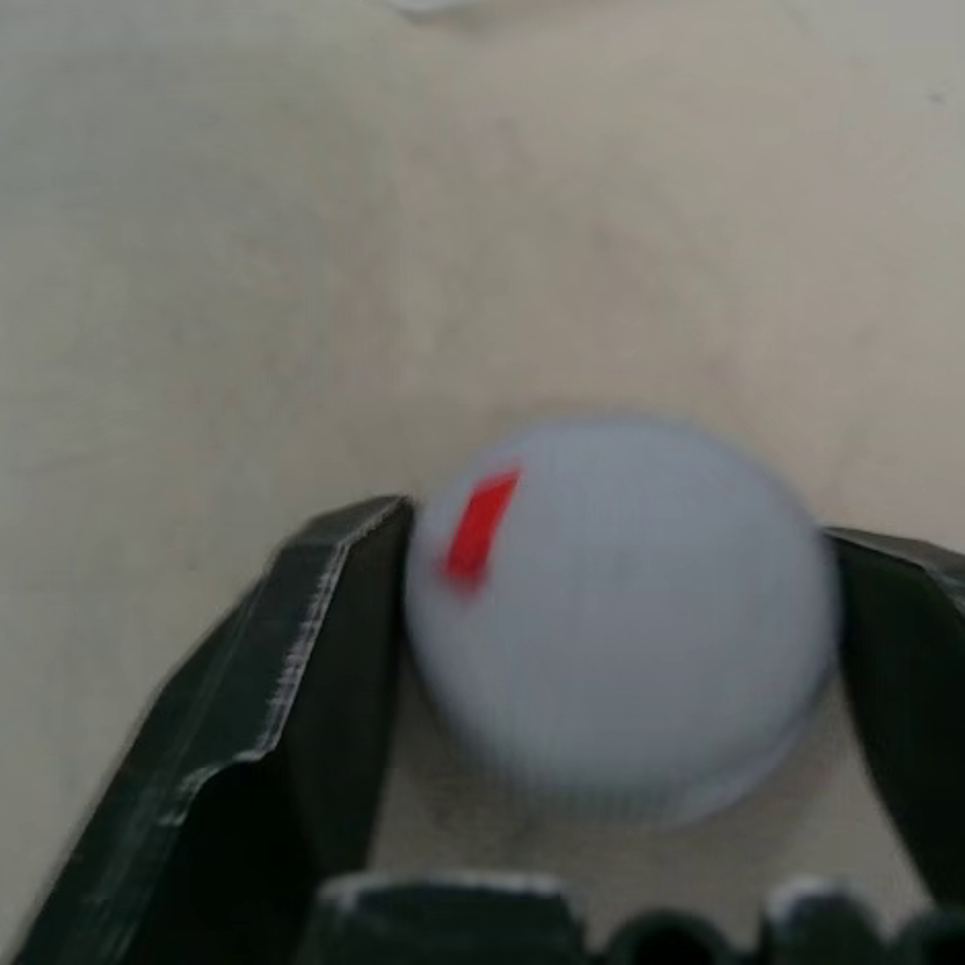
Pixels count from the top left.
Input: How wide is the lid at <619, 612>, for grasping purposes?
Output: Just about 5 cm.
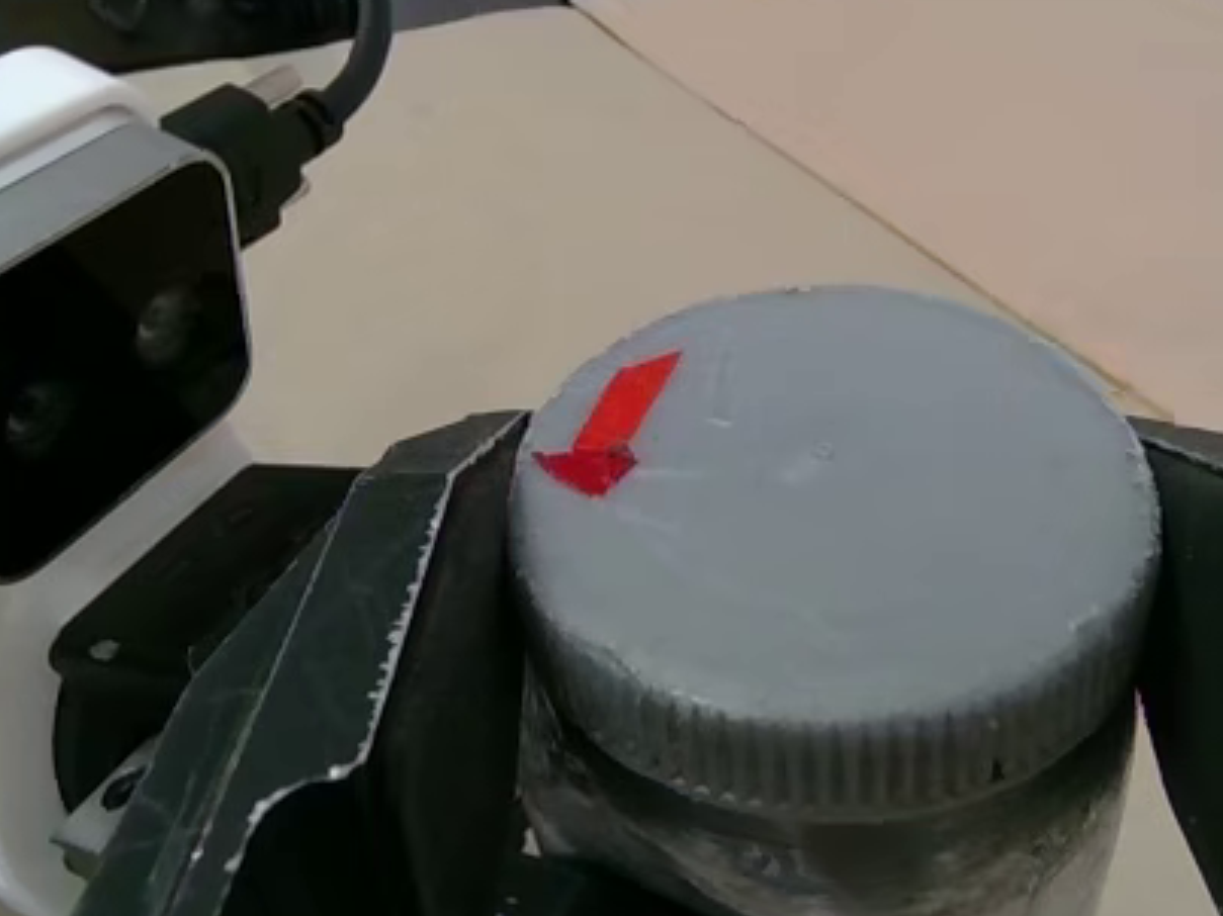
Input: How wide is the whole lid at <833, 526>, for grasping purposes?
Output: Just about 4 cm.
